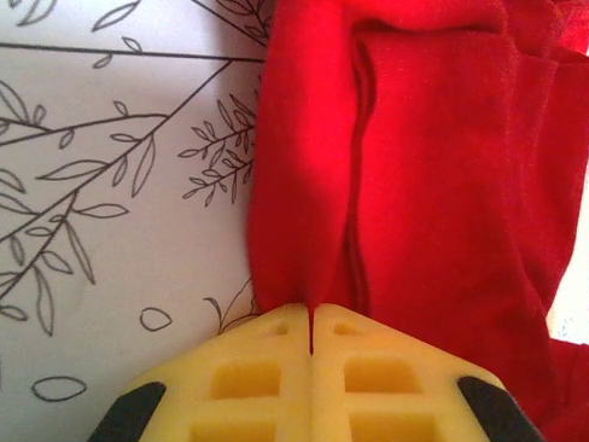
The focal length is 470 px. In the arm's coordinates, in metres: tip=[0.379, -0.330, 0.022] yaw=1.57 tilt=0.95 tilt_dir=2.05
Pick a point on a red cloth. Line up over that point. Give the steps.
Red cloth: at (430, 100)
Going straight down, the gripper lands at: (286, 319)
Error right in the image: about 0.028 m
Error up in the image: about 0.045 m
Image right, in the arm's axes = (cos(yaw), sin(yaw)) = (cos(1.57), sin(1.57)) = (0.001, 1.000)
Image up, in the arm's axes = (-sin(yaw), cos(yaw)) = (-1.000, 0.001)
Move = error right * image right + error up * image up = 0.028 * (0.001, 1.000) + 0.045 * (-1.000, 0.001) = (-0.045, 0.028) m
New position = tip + move = (0.379, -0.330) + (-0.045, 0.028) = (0.334, -0.302) m
Length of the move = sqrt((-0.045)^2 + 0.028^2) = 0.053 m
Lined up before the move (within 0.02 m)? 0.053 >= 0.02, so no
